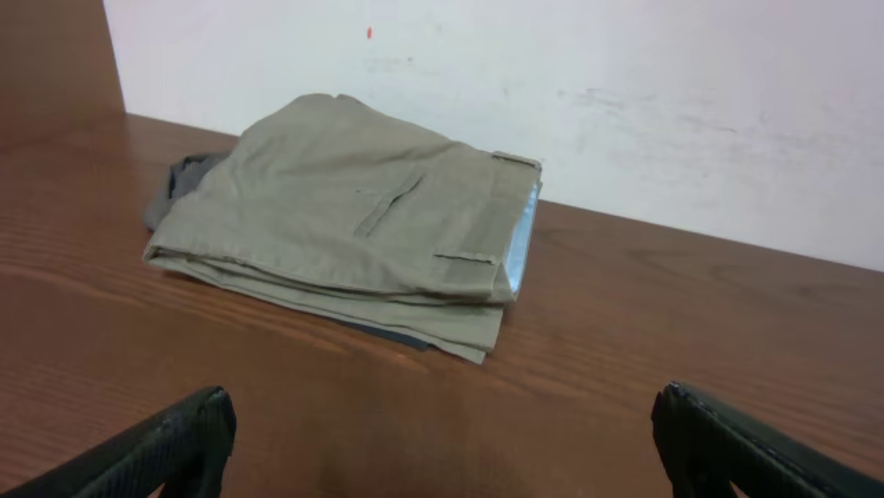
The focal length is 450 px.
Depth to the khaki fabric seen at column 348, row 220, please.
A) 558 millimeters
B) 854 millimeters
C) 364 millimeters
C)
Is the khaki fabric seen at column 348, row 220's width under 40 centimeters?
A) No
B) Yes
B)
